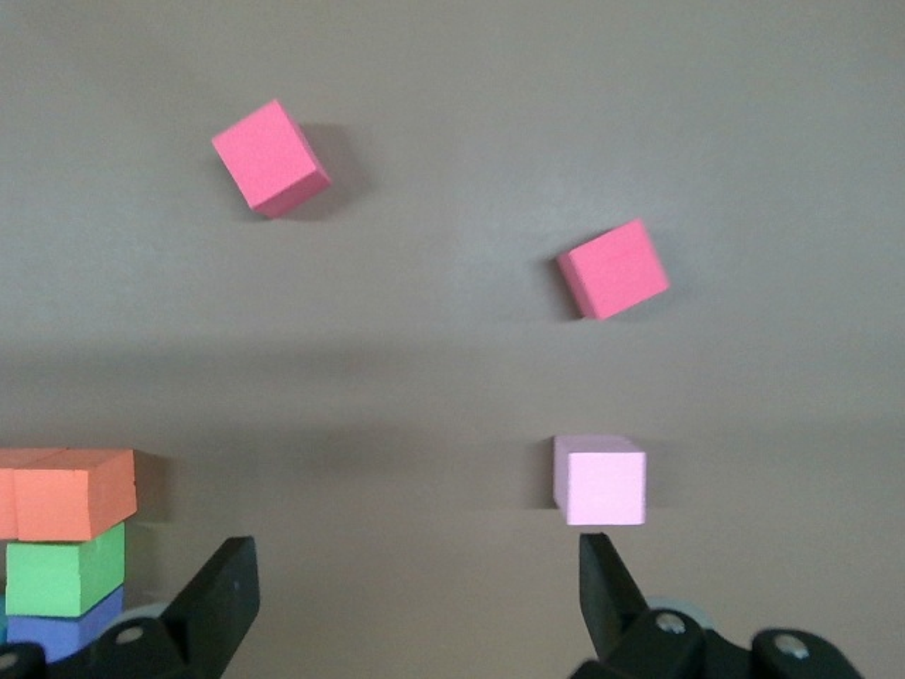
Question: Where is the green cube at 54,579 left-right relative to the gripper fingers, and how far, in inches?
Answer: 12.3 left

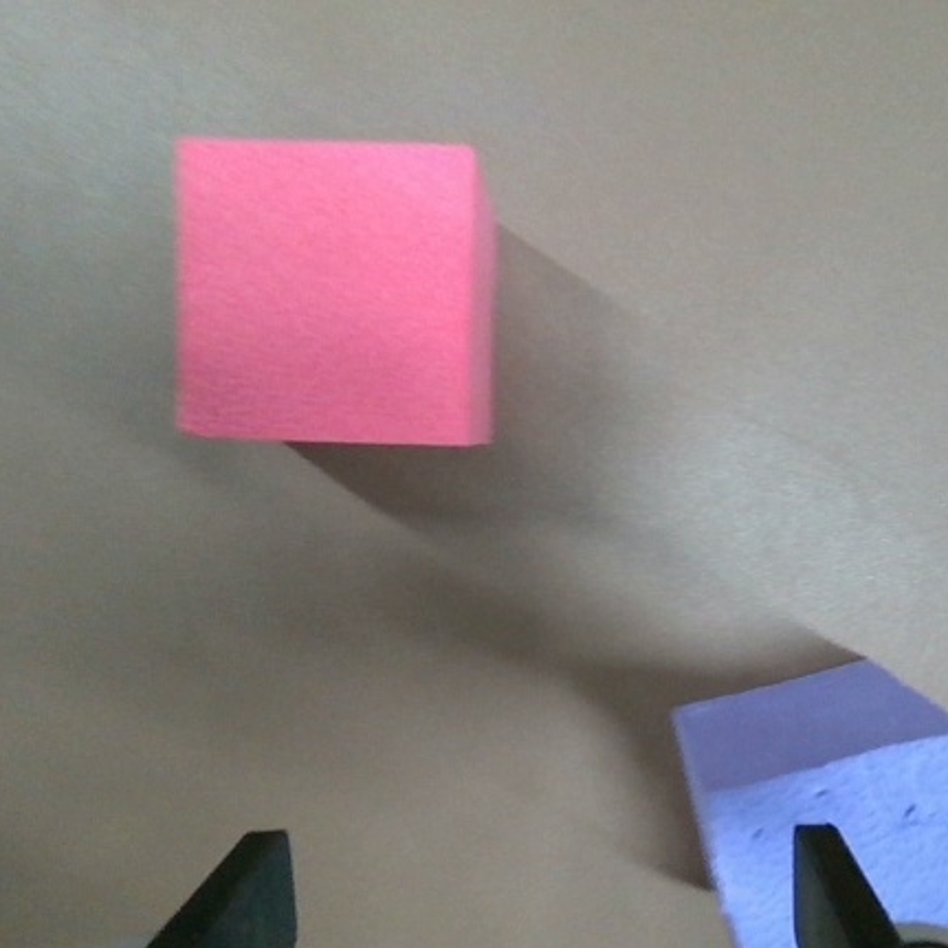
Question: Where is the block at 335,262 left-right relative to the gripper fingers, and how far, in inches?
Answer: 1.7 left

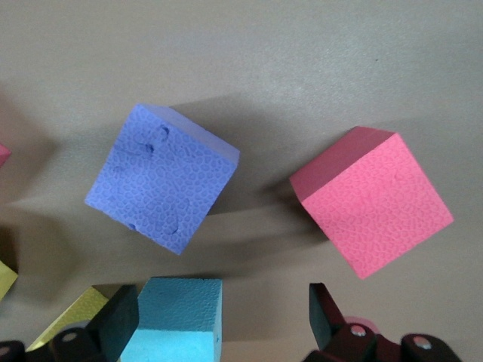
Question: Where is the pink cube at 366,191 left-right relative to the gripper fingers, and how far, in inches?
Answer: 2.9 right

